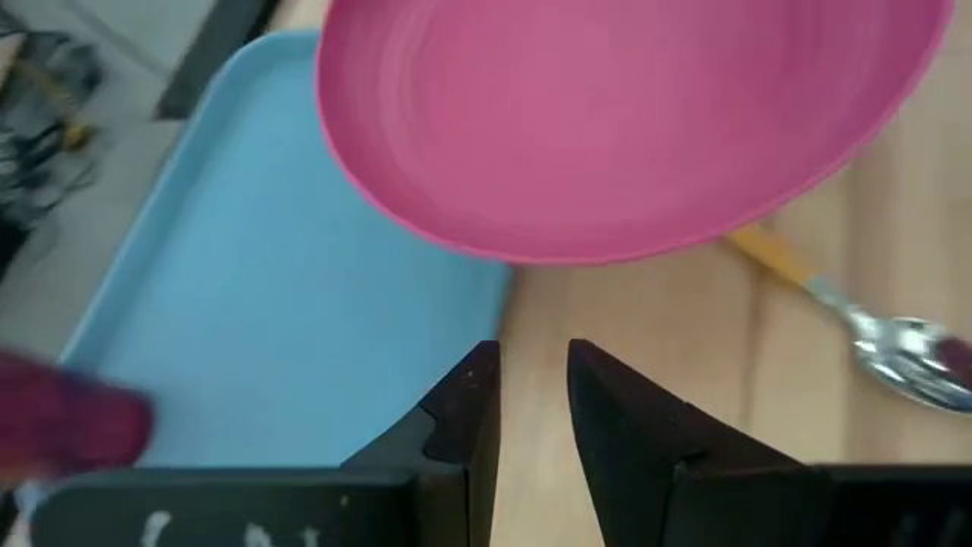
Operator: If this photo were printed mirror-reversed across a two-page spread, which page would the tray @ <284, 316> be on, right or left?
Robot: Right
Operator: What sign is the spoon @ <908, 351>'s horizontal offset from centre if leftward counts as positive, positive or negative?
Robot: Negative
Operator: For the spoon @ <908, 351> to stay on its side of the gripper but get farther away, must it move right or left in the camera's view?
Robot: Right
